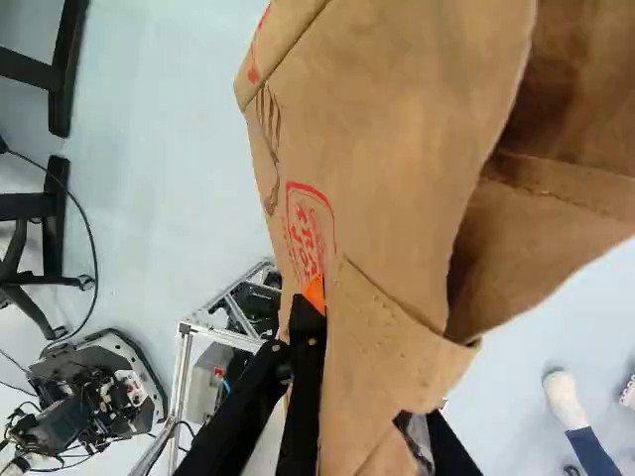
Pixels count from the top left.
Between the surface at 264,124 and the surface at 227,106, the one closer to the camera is the surface at 264,124.
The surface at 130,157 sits 0.947 metres from the camera.
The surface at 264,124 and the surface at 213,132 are 0.921 metres apart.
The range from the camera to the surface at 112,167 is 0.963 metres.
